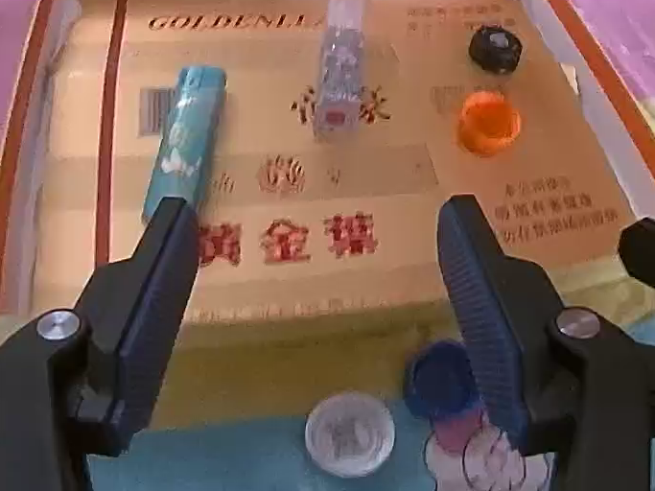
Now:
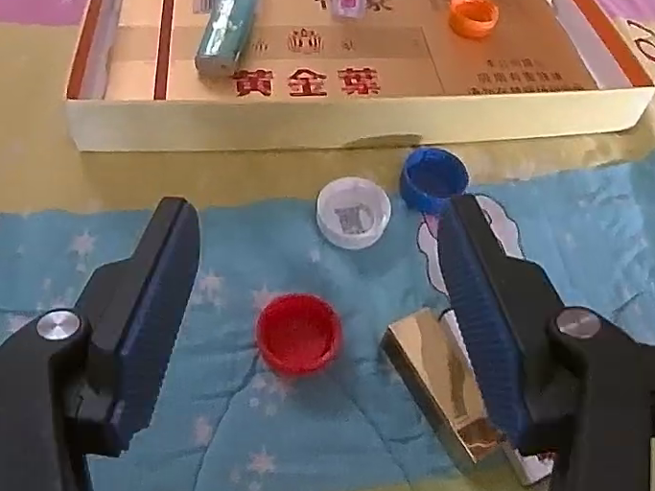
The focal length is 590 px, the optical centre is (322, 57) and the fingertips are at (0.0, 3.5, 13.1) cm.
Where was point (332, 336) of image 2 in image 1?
out of view
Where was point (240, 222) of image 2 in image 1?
[213, 449]
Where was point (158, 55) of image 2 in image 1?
[98, 200]
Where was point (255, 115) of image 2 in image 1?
[222, 297]
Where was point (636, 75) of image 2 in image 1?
out of view
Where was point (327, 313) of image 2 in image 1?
out of view
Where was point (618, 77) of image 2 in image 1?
[651, 191]
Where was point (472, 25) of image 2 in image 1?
[488, 141]
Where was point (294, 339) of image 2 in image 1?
out of view
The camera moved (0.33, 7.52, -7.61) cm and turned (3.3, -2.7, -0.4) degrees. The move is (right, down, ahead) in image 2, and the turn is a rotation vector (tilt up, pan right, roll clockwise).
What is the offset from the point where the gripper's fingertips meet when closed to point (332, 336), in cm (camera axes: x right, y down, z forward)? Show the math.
In image 1: out of view, so can't triangulate
Depth ≈ 19.5 cm
Right of the camera ≈ 0.3 cm
Down from the camera ≈ 10.0 cm
Offset = (right, down, depth) - fingertips = (0.3, 10.0, 19.5) - (0.0, 3.5, 13.1) = (0.3, 6.5, 6.4) cm
If I closed now, would that point be between the fingertips? no
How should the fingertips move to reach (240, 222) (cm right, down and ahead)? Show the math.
In image 1: (213, 449)
Lens distortion: too large to triangulate
Depth ≈ 23.7 cm
Right of the camera ≈ -3.4 cm
Down from the camera ≈ 6.9 cm
Offset = (right, down, depth) - fingertips = (-3.4, 6.9, 23.7) - (0.0, 3.5, 13.1) = (-3.4, 3.4, 10.6) cm
If I closed now, would that point be between the fingertips? no
